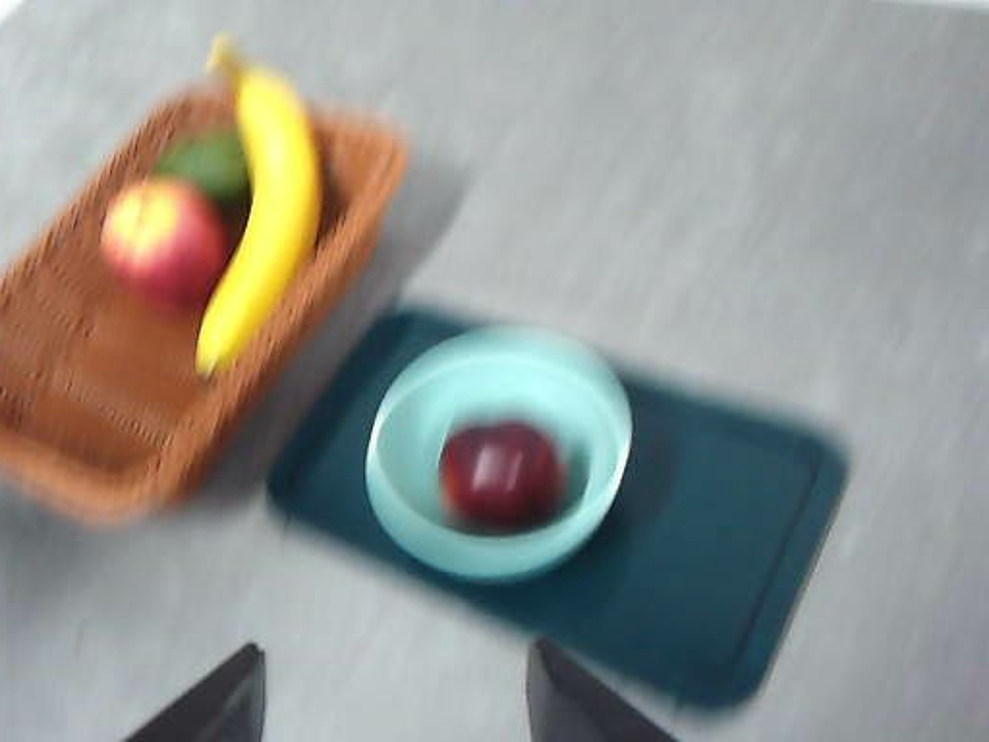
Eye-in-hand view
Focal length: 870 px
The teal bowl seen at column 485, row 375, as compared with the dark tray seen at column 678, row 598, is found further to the left in the image.
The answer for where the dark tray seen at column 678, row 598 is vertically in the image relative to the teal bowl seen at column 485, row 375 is down.
